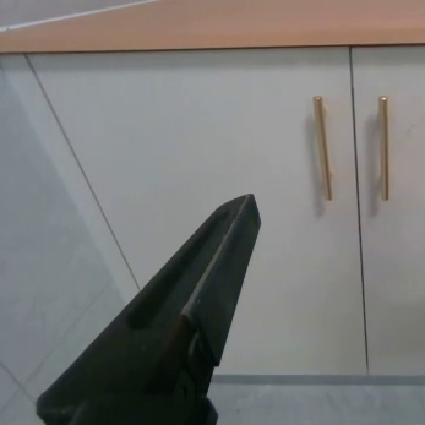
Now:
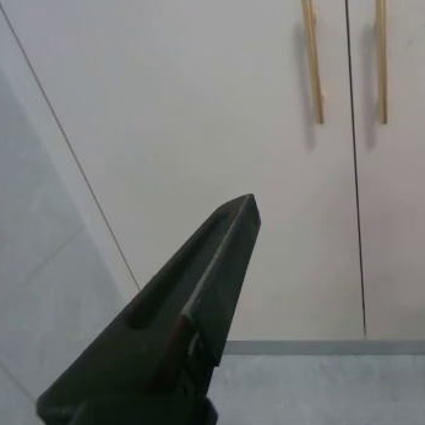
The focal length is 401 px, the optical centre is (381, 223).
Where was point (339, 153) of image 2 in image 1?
[345, 220]
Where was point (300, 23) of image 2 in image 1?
[311, 115]
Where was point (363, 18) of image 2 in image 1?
[367, 113]
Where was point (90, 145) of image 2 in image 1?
[120, 211]
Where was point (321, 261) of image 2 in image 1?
[328, 308]
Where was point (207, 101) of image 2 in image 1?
[227, 177]
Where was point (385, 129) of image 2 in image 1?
[386, 203]
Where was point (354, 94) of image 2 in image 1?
[359, 172]
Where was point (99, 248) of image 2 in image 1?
[125, 296]
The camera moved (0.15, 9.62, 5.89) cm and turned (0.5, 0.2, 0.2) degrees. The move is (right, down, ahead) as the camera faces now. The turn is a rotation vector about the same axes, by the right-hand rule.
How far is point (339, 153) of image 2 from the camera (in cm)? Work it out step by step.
In image 1: (345, 220)
Lens distortion: small
With the camera's turn undone = (345, 220) rotated by (-0.5, -0.2, -0.2) degrees = (344, 224)
Shift in y = 224 - 153 = 71 px
Pixels from centre = 224 - 223 = 1 px
Depth = (focal length * move down - pixels from centre * move ahead) / shift = (401 * 9.62 - 1 * 5.89) / 71 = (3857.62 - 5.89) / 71 = 3851.73 / 71 = 54.2 cm
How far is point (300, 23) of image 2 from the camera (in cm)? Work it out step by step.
In image 1: (311, 115)
Lens distortion: small
With the camera's turn undone = (311, 115) rotated by (-0.5, -0.2, -0.2) degrees = (309, 119)
Shift in y = 119 - 23 = 96 px
Pixels from centre = 119 - 223 = -104 px
Depth = (focal length * move down - pixels from centre * move ahead) / shift = (401 * 9.62 - (-104) * 5.89) / 96 = (3857.62 - (-612.56)) / 96 = 4470.18 / 96 = 46.6 cm
